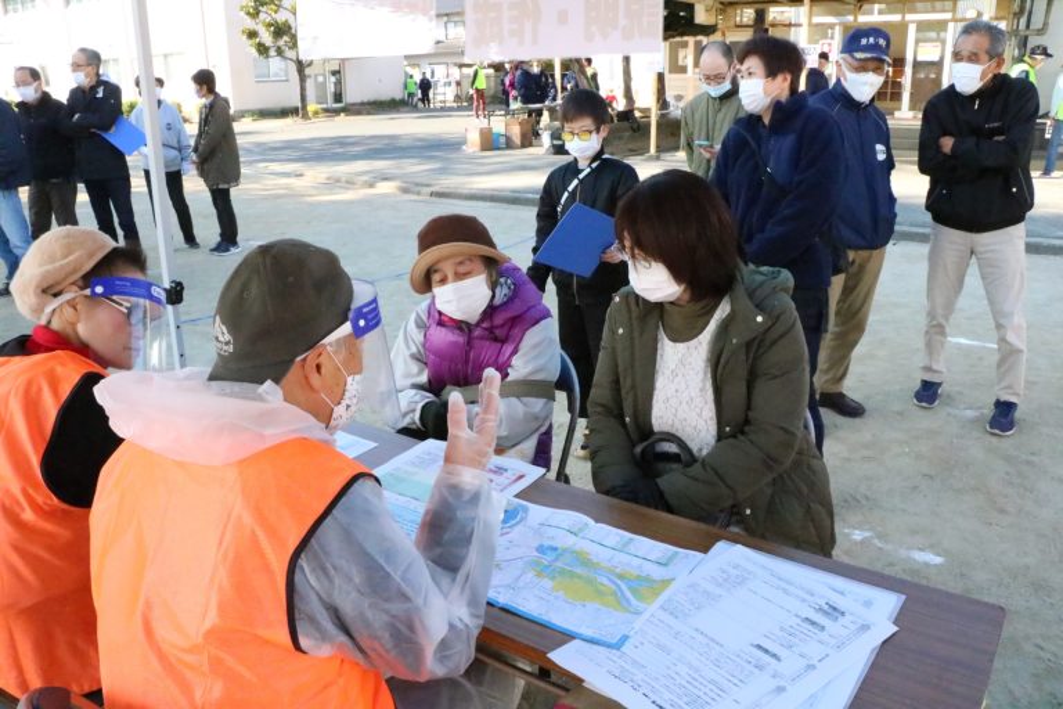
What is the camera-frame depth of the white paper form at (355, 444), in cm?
217.7
